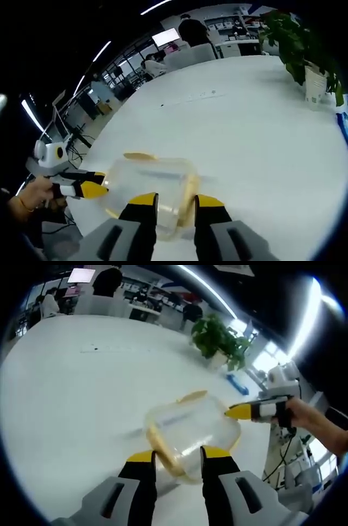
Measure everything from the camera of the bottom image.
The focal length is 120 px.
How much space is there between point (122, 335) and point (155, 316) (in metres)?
2.746

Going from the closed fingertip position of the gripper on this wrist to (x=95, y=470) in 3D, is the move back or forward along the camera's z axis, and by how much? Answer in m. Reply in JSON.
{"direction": "back", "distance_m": 0.026}

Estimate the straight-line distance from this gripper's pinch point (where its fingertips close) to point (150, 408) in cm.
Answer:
11.5

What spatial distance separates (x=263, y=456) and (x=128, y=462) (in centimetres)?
43.9

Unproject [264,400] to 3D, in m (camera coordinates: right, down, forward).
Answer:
(0.200, 0.010, 0.209)

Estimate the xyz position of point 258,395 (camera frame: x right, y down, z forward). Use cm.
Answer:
(70.3, -0.4, 81.3)

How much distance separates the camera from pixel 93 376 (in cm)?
20.2

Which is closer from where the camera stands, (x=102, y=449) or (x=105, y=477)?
(x=105, y=477)

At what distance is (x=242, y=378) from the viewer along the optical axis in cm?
95.3

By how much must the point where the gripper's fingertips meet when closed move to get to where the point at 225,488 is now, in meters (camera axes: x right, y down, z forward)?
(0.030, 0.001, -0.079)

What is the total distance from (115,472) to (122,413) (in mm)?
103

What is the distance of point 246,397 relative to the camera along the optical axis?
2.021ft

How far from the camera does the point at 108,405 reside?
180mm

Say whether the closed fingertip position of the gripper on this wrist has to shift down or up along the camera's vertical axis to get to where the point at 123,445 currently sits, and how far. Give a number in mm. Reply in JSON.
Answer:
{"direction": "down", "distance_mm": 23}

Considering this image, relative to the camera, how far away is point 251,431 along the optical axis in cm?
36.3

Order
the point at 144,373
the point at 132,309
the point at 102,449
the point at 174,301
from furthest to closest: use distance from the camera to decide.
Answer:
1. the point at 174,301
2. the point at 132,309
3. the point at 144,373
4. the point at 102,449

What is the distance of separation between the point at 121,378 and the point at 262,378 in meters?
4.546

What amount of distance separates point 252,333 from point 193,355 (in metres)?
1.744

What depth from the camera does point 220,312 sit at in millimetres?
4079

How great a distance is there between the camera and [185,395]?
317 millimetres

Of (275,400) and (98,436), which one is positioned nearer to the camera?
(98,436)

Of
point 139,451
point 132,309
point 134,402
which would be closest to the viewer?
point 139,451

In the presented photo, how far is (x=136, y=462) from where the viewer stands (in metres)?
0.078

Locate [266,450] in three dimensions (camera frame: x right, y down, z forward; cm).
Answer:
(36.2, 21.8, 32.3)

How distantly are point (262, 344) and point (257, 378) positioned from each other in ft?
4.830

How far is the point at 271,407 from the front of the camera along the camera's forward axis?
0.155m

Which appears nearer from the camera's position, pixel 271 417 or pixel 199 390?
pixel 271 417
